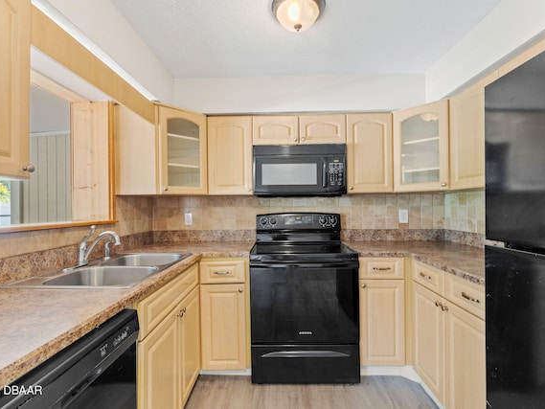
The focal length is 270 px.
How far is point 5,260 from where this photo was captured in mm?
1145

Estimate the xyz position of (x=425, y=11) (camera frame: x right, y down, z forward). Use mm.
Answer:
(874, -1099, 1556)

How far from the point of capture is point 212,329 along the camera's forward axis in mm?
1904

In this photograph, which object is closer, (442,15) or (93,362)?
(93,362)

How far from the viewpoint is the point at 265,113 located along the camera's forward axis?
2.27 meters

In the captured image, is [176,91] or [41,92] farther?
[176,91]

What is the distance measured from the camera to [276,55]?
1965 mm

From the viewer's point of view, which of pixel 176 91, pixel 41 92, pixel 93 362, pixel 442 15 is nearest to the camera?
pixel 93 362

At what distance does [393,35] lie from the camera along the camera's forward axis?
1762mm

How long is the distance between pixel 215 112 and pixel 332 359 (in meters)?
2.07

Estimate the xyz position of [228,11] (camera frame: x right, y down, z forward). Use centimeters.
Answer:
(-25, -108, 152)

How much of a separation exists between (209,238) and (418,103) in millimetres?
2126

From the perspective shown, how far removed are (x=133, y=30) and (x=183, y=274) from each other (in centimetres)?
154

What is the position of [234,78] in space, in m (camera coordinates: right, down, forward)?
(-0.32, -1.06, 2.27)

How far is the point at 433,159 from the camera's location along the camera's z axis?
6.60 ft

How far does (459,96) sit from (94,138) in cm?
247

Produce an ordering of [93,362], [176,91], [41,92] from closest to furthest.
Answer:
[93,362] < [41,92] < [176,91]

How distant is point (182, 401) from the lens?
4.99 ft

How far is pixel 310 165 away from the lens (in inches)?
85.0

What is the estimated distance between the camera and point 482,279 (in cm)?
120

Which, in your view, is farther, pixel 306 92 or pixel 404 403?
pixel 306 92

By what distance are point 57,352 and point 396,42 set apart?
7.60 feet

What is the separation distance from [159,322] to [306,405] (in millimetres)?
1095
